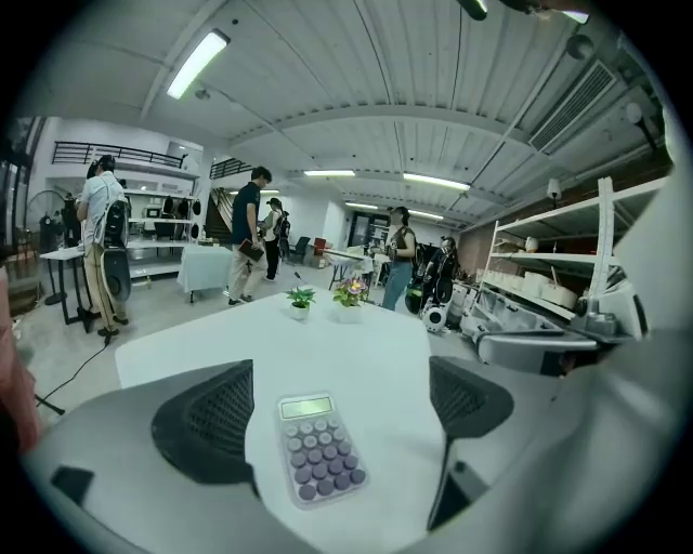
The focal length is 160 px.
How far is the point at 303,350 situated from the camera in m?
0.366

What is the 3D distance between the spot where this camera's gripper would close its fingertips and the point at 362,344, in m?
0.351

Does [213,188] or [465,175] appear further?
[213,188]

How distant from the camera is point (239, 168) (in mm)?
4219

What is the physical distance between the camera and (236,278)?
72.25 inches

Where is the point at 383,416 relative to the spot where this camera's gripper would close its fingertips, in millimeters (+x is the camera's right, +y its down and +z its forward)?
(58, 184, 123)

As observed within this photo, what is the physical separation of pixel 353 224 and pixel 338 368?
512.6 centimetres

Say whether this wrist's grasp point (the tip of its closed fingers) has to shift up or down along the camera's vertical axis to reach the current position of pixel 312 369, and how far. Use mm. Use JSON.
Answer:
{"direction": "down", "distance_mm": 134}

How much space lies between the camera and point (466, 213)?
4.149 meters

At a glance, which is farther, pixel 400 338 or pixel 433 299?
pixel 433 299

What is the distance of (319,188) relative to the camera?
4653mm

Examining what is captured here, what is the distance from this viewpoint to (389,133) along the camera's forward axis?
2005 millimetres

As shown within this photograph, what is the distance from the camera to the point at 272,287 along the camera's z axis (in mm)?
2953

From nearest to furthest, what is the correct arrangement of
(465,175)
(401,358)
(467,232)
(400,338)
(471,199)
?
(401,358) < (400,338) < (465,175) < (471,199) < (467,232)

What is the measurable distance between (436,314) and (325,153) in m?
3.869

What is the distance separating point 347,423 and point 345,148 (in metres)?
3.805

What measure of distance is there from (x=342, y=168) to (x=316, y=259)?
2.909 meters

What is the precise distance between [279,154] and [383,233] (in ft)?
11.712

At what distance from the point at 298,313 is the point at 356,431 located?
0.344 m

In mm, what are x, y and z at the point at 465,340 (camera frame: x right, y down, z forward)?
(1970, 998, 2262)

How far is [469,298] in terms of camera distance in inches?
114.76

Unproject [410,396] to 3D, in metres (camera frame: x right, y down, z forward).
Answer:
(0.134, 0.240, 0.281)

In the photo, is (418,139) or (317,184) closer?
(418,139)

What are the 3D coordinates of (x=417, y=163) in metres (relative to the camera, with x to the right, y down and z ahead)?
(1.410, -2.294, 2.669)

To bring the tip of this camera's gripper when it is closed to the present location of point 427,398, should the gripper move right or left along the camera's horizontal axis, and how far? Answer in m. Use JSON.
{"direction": "right", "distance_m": 0.162}

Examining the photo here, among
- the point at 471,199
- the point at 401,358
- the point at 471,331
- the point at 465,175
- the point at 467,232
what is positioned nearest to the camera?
the point at 401,358

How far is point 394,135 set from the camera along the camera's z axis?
6.658ft
